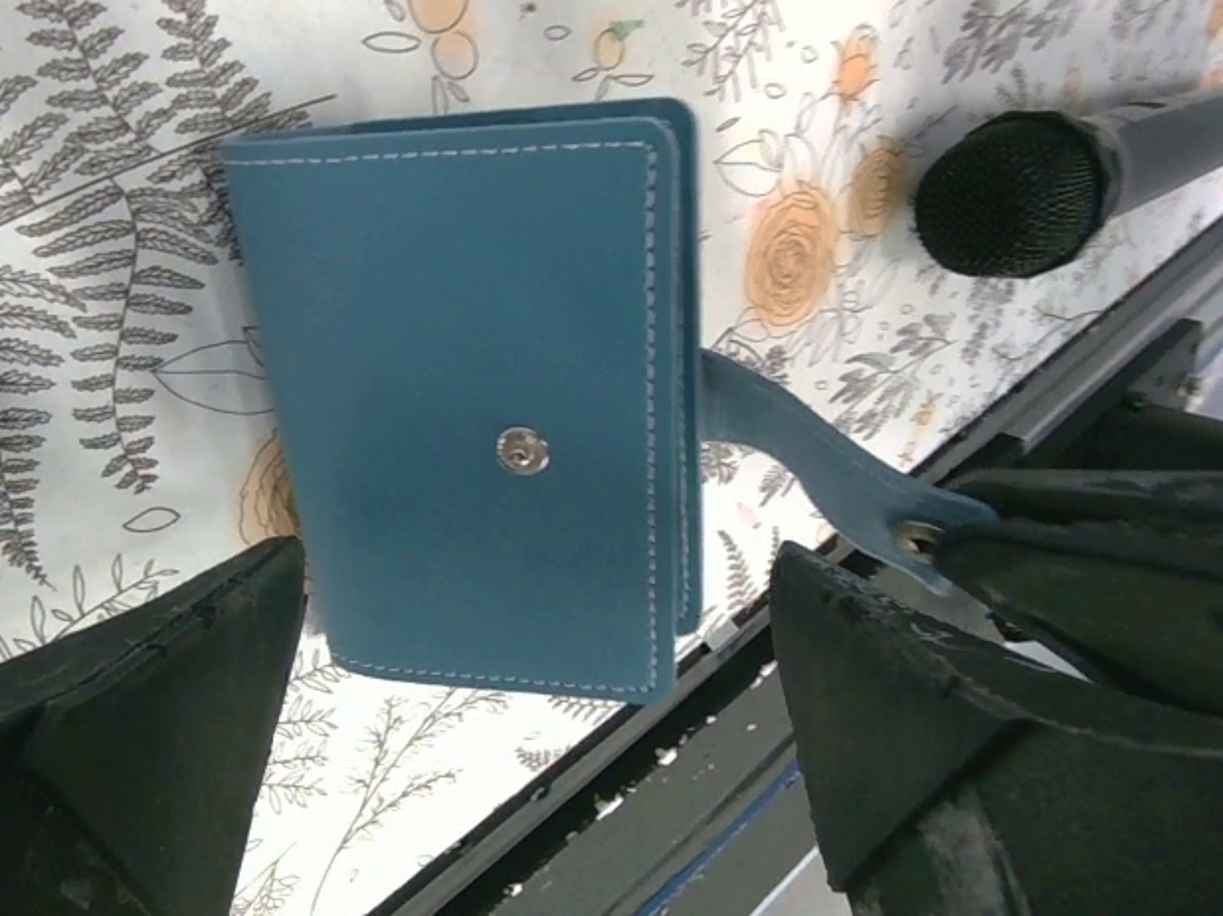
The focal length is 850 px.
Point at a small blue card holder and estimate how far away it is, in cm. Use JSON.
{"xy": [471, 242], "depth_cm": 13.1}
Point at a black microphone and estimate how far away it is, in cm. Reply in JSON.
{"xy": [1041, 173], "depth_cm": 23.5}
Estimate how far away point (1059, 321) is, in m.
0.366
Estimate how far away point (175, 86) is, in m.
0.136
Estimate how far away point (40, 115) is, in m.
0.126
